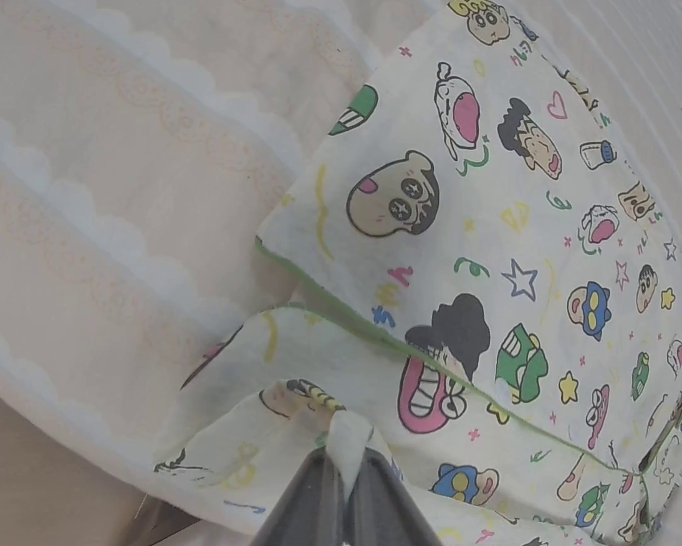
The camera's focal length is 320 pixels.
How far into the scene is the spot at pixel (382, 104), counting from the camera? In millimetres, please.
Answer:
I'd say 154 millimetres.
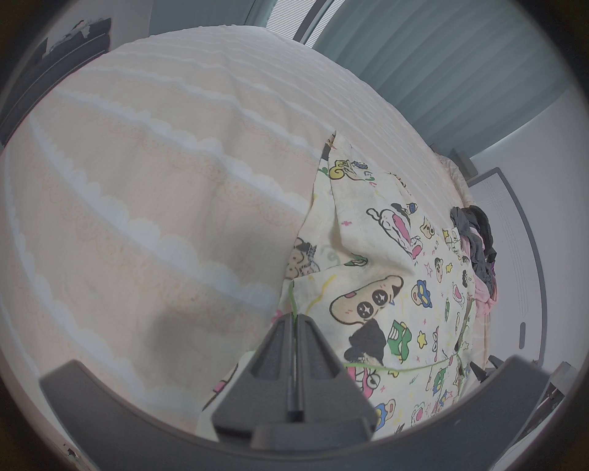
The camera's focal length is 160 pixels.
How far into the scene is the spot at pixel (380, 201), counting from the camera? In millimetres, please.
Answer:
I'd say 133 millimetres.
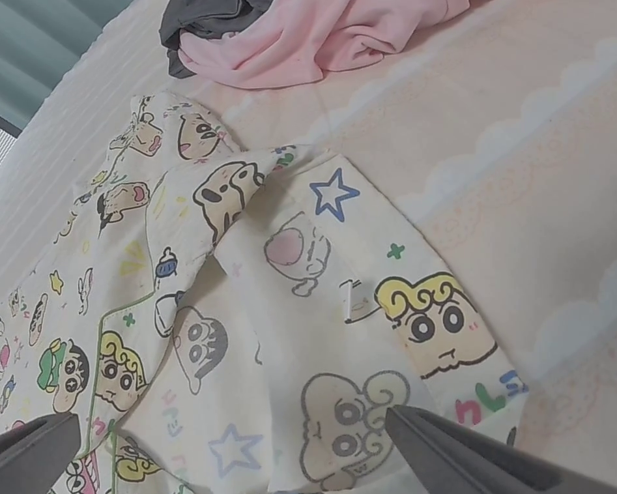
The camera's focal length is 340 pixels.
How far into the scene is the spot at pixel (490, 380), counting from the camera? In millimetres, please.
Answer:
I'd say 108 millimetres.
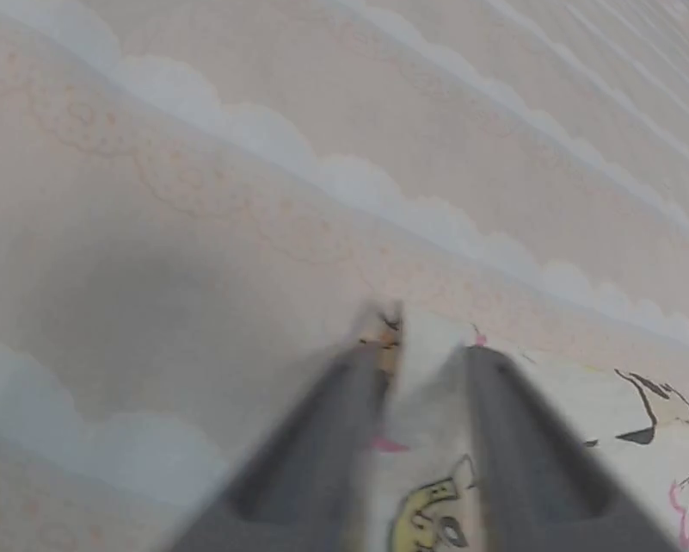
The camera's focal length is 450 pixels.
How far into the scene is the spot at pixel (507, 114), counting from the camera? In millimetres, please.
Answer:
I'd say 171 millimetres.
